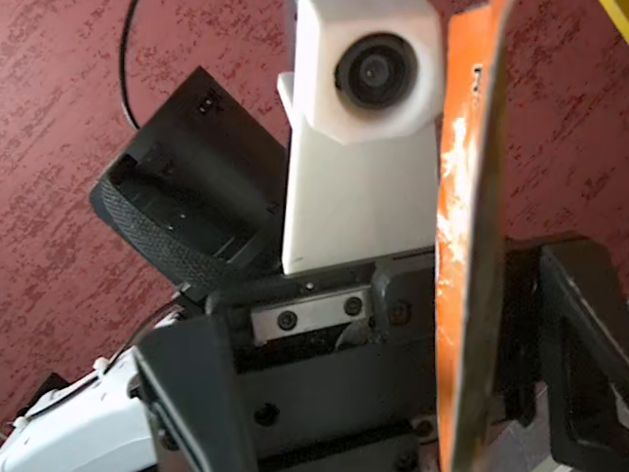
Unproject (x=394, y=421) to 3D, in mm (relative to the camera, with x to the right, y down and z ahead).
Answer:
(26, 54, 203)

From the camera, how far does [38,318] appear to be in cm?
77.4

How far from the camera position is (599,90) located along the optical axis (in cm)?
73.9

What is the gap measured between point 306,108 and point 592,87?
67.2 centimetres

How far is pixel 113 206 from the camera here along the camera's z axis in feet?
0.93

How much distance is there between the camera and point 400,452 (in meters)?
0.20

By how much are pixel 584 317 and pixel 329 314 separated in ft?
0.25

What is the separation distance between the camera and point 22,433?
43.9 centimetres

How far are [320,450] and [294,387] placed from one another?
0.02 metres

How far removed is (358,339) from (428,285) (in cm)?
2.9

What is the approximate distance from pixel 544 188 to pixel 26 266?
57.5cm

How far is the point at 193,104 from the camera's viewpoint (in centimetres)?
24.9

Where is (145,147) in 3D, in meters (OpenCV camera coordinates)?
(-0.056, -0.028, 0.251)

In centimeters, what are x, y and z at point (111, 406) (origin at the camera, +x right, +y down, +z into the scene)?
(-10.1, 8.4, 37.0)

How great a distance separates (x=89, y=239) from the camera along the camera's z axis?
2.477 feet

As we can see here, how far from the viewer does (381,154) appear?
191 millimetres

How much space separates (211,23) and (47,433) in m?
0.42

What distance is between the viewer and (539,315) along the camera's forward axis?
197mm
